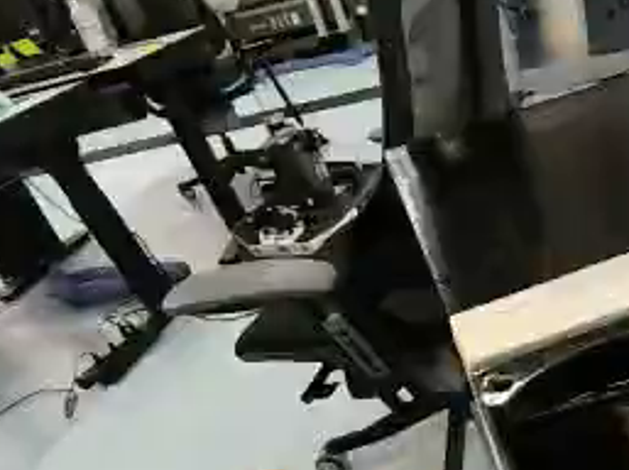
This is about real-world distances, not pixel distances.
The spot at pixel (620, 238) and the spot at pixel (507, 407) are 14.6cm apart.
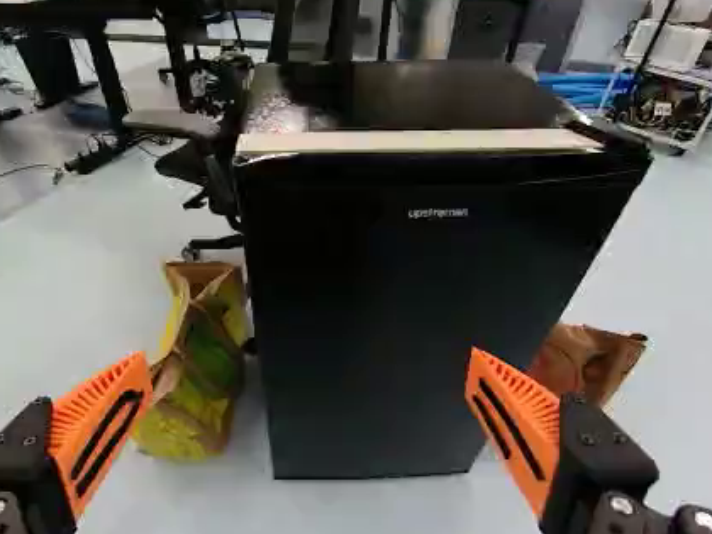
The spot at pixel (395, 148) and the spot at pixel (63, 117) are 301.8cm apart.
